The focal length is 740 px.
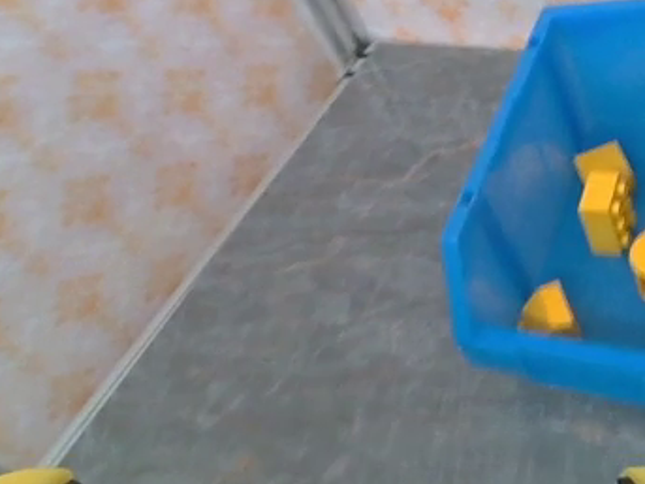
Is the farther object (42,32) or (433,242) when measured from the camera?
(42,32)

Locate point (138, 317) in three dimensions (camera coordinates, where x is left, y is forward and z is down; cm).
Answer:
(18.5, 74.7, 7.5)

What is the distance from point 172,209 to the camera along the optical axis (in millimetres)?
744

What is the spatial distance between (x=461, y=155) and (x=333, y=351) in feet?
0.656

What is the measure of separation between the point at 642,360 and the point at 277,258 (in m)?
0.343

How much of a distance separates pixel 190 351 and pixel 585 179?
0.347 metres

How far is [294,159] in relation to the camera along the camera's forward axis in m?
0.728

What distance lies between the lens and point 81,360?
0.715 meters

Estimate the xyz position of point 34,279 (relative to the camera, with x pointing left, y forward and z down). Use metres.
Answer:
(0.256, 0.662, 0.033)

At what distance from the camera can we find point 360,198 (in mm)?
646

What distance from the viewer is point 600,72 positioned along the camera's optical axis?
51.0 cm

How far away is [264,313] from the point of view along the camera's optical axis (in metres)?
0.616

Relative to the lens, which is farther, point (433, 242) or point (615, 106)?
point (433, 242)

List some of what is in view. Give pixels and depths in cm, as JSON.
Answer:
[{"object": "bin", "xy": [638, 364], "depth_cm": 37.8}]

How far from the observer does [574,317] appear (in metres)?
0.473

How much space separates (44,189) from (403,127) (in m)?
0.326

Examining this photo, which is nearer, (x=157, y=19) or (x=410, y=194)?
(x=410, y=194)

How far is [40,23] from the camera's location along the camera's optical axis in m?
0.611
